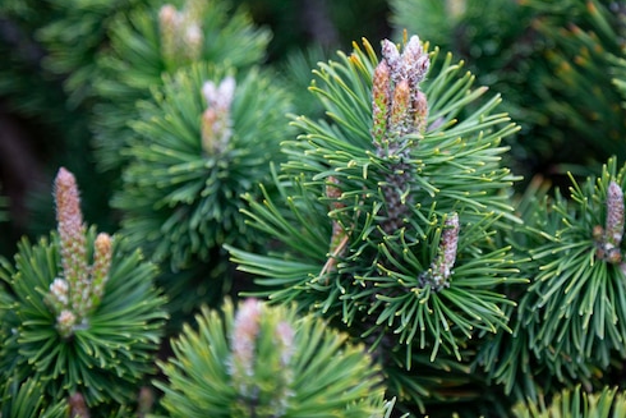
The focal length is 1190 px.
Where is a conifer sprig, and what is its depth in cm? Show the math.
Position in the image: (364, 201)
Opposite edges: (392, 45), (392, 362)
Span in the image = 362 - 45 = 317 px
Actual span ≈ 12.2 cm
Depth = focal length × actual span / span in the image = 1190 × 12.2 / 317 = 45.8 cm
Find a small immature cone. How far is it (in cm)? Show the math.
Position in the image: (72, 237)
Opposite edges: (63, 168), (79, 316)
Span in the image = √((79 - 63)² + (316 - 168)²) = 149 px
Actual span ≈ 5.9 cm
Depth = focal length × actual span / span in the image = 1190 × 5.9 / 149 = 47.1 cm
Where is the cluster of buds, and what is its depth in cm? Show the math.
Position in the image: (397, 120)
Opposite edges: (390, 233), (413, 36)
Span in the image = √((413 - 390)² + (233 - 36)²) = 198 px
Actual span ≈ 7.3 cm
Depth = focal length × actual span / span in the image = 1190 × 7.3 / 198 = 43.9 cm
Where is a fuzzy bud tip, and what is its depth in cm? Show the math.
Position in the image: (615, 214)
Opposite edges: (615, 182), (615, 244)
Span in the image = 244 - 182 = 62 px
Actual span ≈ 2.4 cm
Depth = focal length × actual span / span in the image = 1190 × 2.4 / 62 = 46.1 cm
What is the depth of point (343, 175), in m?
0.456
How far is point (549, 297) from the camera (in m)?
0.464
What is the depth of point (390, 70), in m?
0.438
